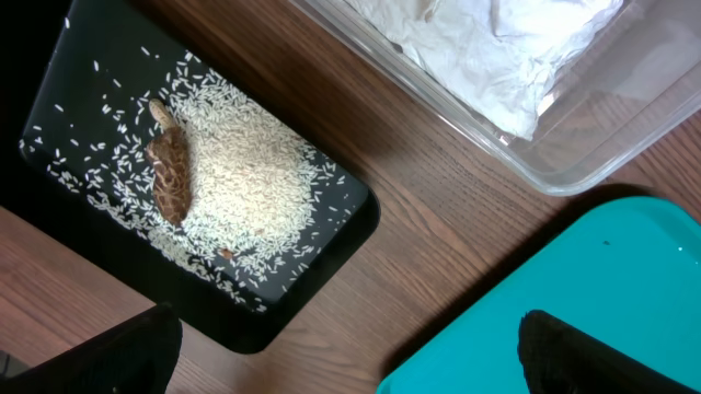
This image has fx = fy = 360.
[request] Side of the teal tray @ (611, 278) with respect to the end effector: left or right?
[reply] right
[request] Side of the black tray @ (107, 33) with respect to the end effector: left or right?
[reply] left
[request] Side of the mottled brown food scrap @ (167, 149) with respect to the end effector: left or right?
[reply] left
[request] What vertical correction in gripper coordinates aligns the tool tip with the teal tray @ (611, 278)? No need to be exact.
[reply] down by 108mm
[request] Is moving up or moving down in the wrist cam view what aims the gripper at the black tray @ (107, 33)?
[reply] up
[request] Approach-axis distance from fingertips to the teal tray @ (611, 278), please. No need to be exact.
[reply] about 152mm
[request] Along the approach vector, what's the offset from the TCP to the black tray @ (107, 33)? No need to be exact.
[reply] about 200mm
